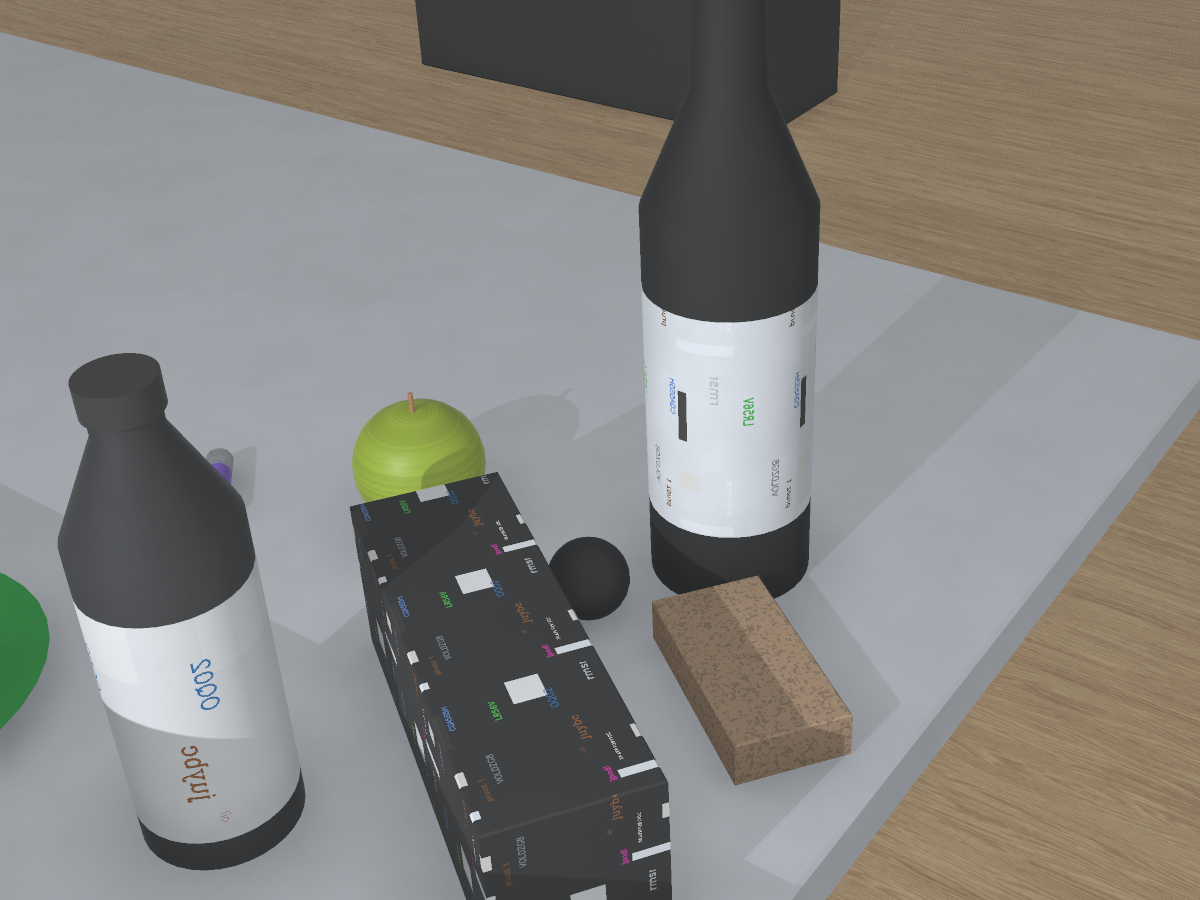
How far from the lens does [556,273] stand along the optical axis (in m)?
1.017

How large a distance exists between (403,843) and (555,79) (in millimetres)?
2771

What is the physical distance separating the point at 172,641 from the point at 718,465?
0.251 metres

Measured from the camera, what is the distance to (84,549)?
1.736 feet

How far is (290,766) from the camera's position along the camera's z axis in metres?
0.610

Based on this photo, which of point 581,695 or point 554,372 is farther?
point 554,372

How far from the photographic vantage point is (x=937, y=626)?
70.4 centimetres

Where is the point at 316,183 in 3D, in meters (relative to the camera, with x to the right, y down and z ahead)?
(-0.211, -0.199, 1.160)

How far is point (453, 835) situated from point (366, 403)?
0.366 meters

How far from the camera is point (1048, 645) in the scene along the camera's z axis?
1734 millimetres

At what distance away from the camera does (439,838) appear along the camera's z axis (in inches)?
24.08

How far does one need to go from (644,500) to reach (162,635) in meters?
0.314

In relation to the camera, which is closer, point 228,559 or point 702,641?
point 228,559

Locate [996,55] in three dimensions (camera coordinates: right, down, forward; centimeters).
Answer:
(84.5, -84.1, 331.7)

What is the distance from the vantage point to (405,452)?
2.456ft

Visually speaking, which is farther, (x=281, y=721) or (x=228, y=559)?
(x=281, y=721)

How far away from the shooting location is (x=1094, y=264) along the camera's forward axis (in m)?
2.493

